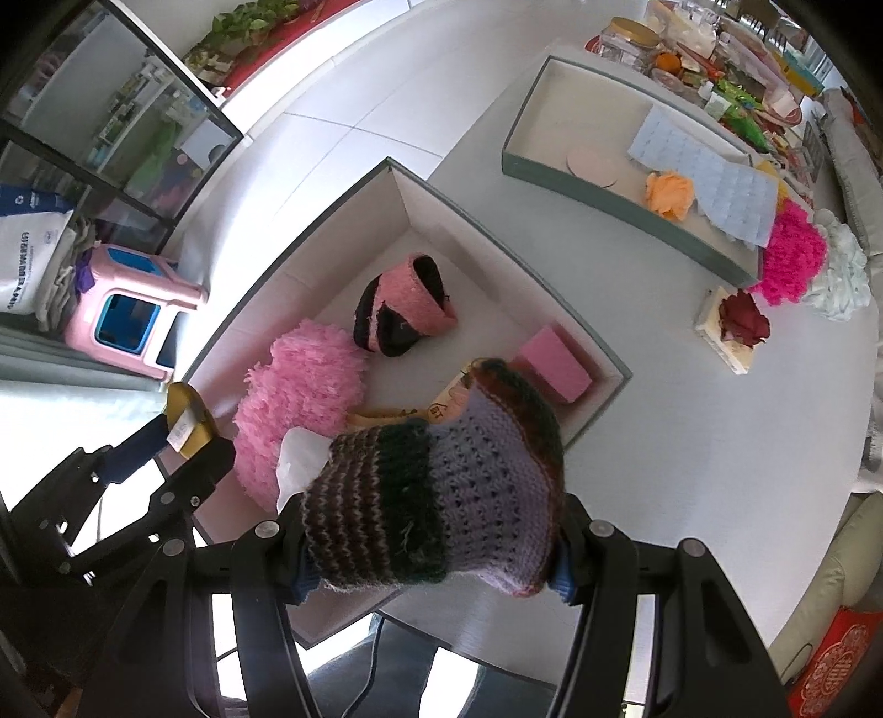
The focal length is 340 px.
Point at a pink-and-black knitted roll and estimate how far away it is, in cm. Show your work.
Location: (405, 310)
Endpoints: (352, 332), (444, 287)
Apparent span = sqrt((444 - 352)**2 + (332 - 287)**2) = 102 px
True span ~ 7.5 cm
Depth = focal length * true span / apparent span = 340 * 7.5 / 102 = 25.0 cm
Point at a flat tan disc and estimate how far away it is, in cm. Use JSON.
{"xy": [594, 162], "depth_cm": 27.6}
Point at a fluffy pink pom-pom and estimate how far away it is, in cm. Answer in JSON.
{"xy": [303, 381], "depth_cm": 22.4}
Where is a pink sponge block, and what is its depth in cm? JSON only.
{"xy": [554, 362], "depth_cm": 19.9}
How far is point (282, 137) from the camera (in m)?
1.03
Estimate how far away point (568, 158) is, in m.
0.28
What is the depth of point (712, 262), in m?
0.24
